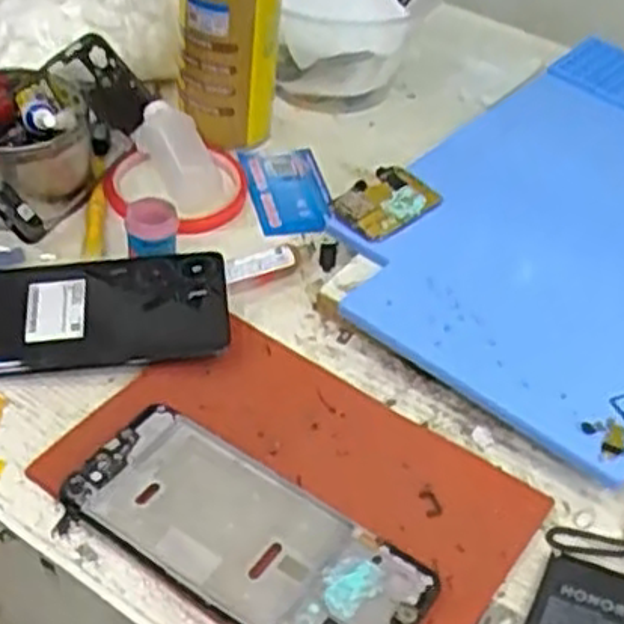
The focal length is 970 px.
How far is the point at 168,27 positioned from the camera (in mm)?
700

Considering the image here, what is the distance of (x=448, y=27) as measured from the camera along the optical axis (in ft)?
2.532

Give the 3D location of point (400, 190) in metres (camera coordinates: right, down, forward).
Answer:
(0.053, -0.074, 0.594)

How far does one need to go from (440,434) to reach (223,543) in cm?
13.4

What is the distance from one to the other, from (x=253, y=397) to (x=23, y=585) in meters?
0.167

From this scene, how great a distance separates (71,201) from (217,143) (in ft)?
0.390

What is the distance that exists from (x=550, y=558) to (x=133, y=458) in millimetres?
199

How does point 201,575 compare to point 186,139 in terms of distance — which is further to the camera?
point 186,139

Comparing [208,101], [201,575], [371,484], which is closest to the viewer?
[201,575]

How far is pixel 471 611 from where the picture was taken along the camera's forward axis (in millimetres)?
425

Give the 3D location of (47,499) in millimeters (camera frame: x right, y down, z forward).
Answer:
(-122, 86, 440)

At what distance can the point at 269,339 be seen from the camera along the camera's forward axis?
1.740 feet

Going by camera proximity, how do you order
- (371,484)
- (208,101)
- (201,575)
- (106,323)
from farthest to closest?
(208,101), (106,323), (371,484), (201,575)

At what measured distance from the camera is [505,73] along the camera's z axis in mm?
780

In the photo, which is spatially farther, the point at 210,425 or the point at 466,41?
the point at 466,41

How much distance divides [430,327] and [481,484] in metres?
0.089

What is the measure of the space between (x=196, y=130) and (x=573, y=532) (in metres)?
0.361

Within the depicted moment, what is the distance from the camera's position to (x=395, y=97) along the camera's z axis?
733mm

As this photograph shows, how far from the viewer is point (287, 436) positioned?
48.0 centimetres

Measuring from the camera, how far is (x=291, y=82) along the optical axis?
2.310ft

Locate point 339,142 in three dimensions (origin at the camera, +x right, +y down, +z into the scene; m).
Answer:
(0.020, -0.124, 0.711)

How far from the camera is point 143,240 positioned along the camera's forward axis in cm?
55.0
